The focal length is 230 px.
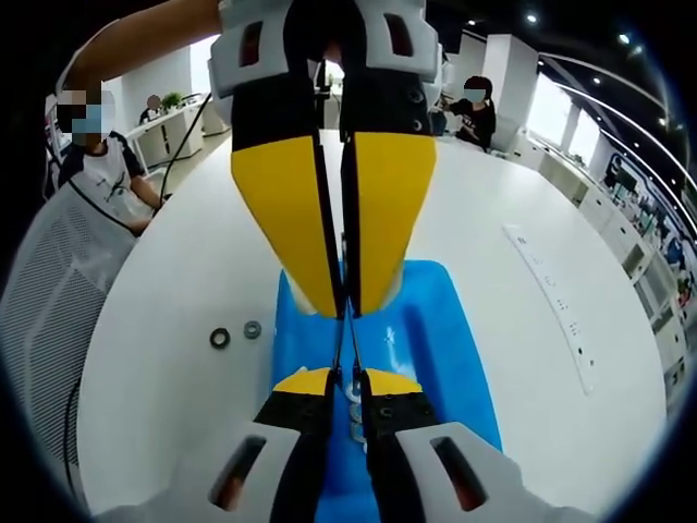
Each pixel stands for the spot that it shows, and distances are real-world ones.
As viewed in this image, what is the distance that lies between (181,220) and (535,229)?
606 millimetres

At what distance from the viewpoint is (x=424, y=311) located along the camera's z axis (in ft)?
0.611

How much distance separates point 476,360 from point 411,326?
0.242ft

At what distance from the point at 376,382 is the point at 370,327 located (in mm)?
99

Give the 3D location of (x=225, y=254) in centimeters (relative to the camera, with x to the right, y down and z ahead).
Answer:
(-13.9, -1.3, 22.9)

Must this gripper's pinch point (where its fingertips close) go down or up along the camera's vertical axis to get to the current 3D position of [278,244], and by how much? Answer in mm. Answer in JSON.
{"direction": "up", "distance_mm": 67}

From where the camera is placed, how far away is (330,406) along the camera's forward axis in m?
0.079

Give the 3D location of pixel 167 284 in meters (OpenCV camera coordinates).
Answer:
(-0.200, 0.020, 0.191)

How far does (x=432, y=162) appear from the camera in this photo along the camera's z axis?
0.162 ft

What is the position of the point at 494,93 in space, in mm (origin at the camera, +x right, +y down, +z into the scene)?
(2322, -2799, 2370)

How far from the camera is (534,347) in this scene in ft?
0.577

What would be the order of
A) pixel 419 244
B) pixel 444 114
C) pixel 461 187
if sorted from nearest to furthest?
pixel 419 244 → pixel 461 187 → pixel 444 114

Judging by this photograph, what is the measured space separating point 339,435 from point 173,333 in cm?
16.5

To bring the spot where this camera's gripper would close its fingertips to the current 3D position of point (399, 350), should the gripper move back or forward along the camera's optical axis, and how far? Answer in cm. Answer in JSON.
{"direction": "forward", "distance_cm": 4.6}

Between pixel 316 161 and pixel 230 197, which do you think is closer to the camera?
pixel 316 161

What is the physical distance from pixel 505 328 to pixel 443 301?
0.335 feet

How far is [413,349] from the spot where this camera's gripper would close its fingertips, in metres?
0.066

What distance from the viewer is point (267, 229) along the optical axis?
0.051 metres

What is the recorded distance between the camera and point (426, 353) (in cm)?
16.8

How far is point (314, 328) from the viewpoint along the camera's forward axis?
17.9 cm

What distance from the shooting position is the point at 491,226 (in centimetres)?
31.5

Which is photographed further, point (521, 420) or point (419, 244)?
point (419, 244)

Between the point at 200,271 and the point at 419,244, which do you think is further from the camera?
the point at 419,244

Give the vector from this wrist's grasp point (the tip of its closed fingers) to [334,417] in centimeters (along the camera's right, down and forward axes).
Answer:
(-1.5, 4.1, 0.6)

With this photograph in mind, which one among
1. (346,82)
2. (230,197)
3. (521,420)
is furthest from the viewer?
(230,197)

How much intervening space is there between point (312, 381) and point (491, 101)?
2217mm

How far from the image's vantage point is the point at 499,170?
538 millimetres
